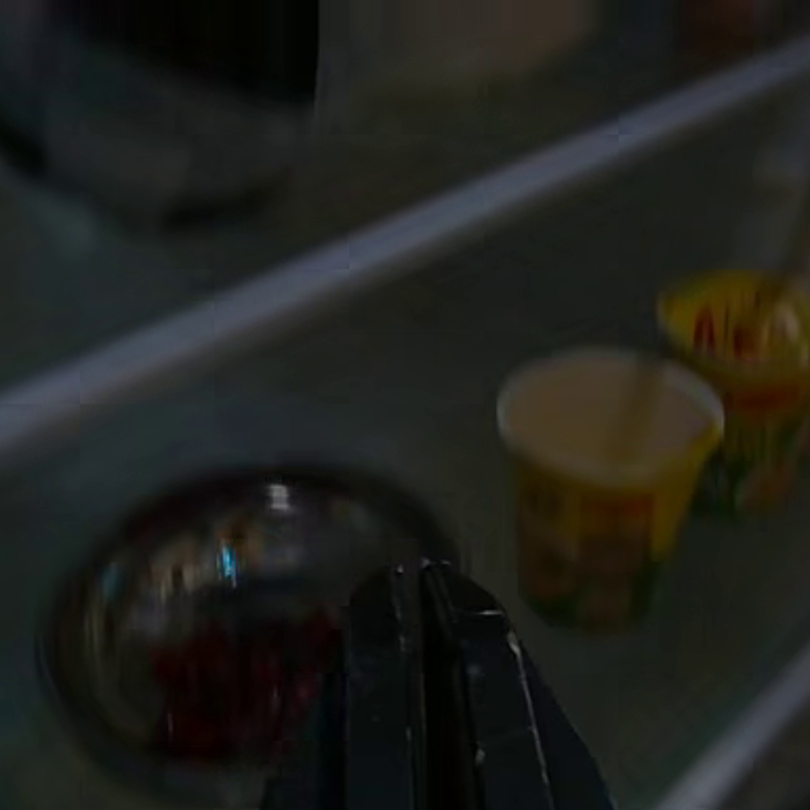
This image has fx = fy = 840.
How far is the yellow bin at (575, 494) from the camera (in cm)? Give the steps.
Physical size: about 13.4 cm
Edge pixels: (529, 602), (636, 355)
Size in the image = sqrt((636 - 529)^2 + (602 - 355)^2) = 269 px
Distance = focal length * physical size / size in the image = 840 * 13.4 / 269 = 41.8 cm
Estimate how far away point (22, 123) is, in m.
0.223
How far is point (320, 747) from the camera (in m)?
0.071
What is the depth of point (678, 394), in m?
0.389
